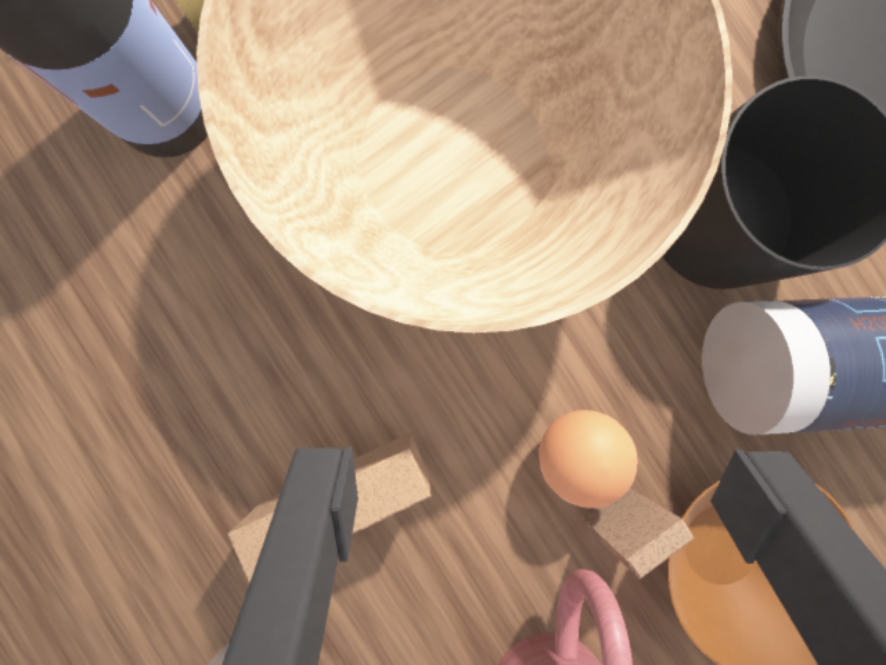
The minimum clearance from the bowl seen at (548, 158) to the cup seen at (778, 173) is 1.9 centimeters.
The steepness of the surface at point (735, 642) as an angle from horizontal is 53°.
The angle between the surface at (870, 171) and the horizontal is 90°.
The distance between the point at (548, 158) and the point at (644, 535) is 17.6 centimeters.
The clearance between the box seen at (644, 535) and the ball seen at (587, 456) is 1.0 centimeters.
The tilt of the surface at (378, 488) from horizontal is 0°.
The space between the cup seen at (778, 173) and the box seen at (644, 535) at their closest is 10.8 centimeters.
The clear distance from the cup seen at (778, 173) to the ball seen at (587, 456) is 8.4 centimeters.
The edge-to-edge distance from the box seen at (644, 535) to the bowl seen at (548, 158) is 9.9 centimeters.
